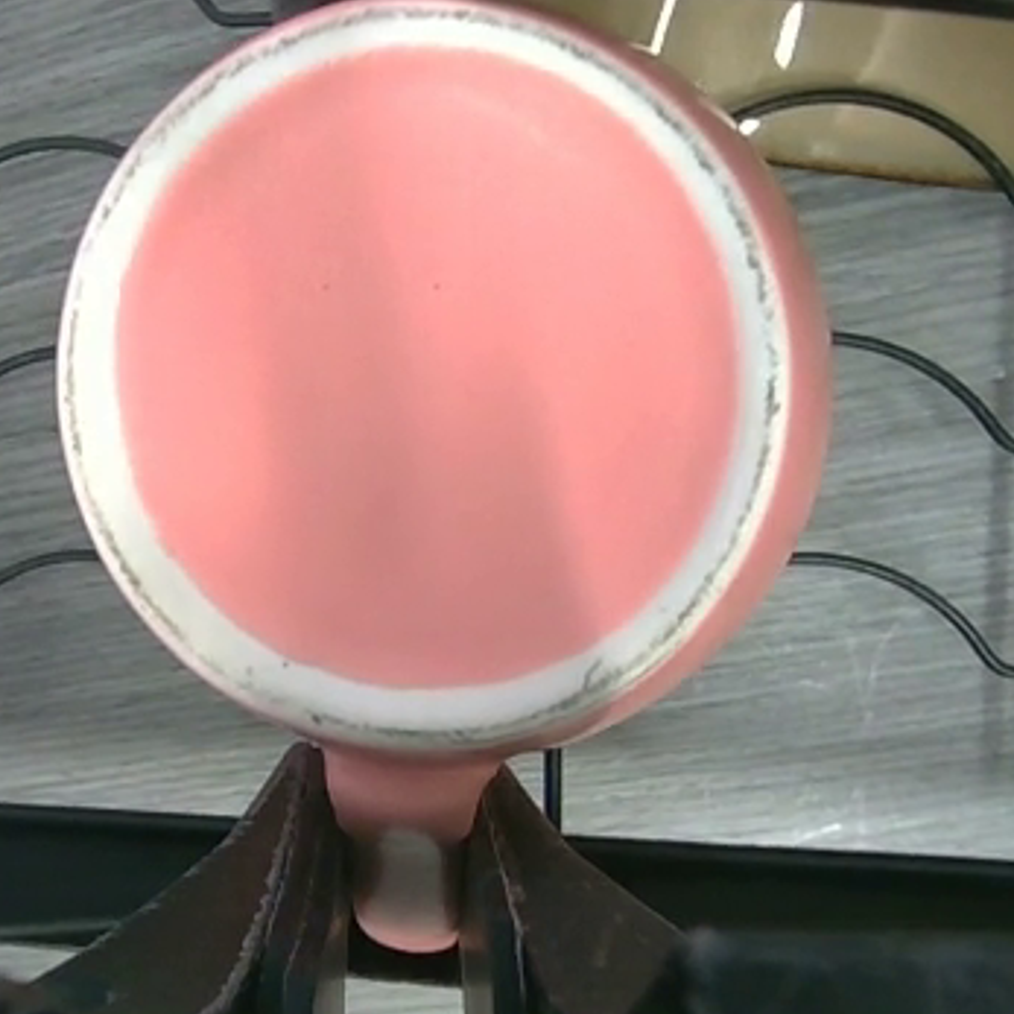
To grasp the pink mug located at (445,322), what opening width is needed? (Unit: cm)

Roughly 6.9 cm.

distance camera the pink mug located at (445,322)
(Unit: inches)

3.9 in, roughly.

